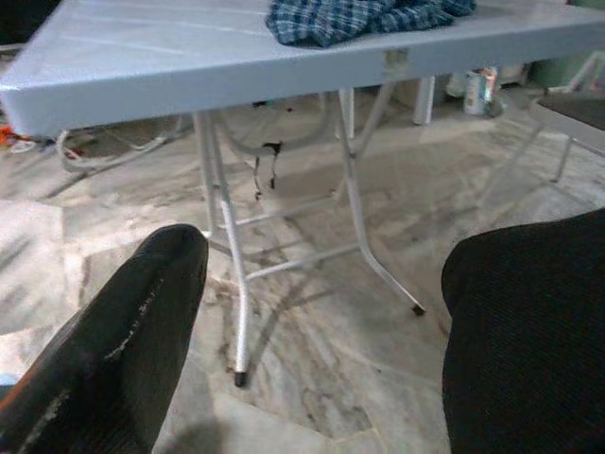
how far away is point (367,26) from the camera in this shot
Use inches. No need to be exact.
18 inches
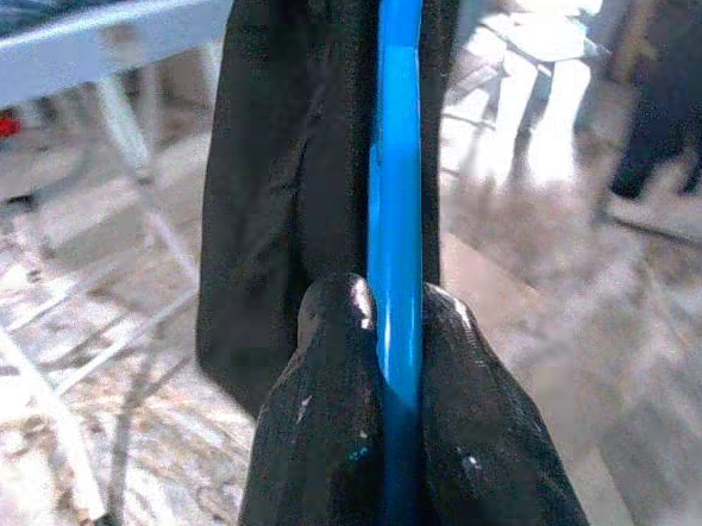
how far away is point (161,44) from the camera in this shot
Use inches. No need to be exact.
18 inches
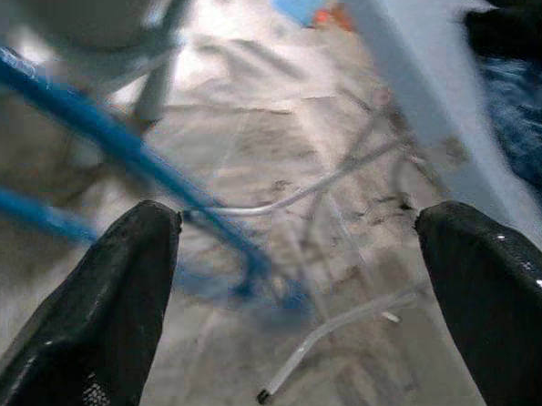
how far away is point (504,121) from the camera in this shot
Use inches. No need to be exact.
17 inches
